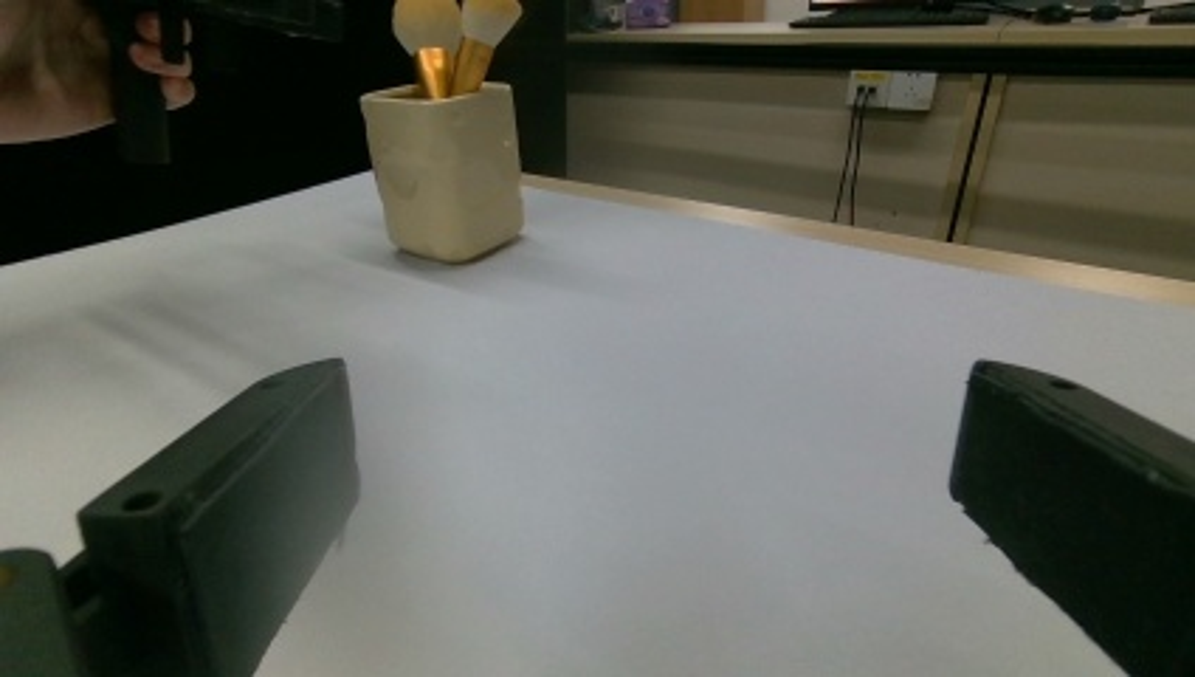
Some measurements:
Would you mind estimating how wide the cream square cup at <446, 139> is?
~100 millimeters
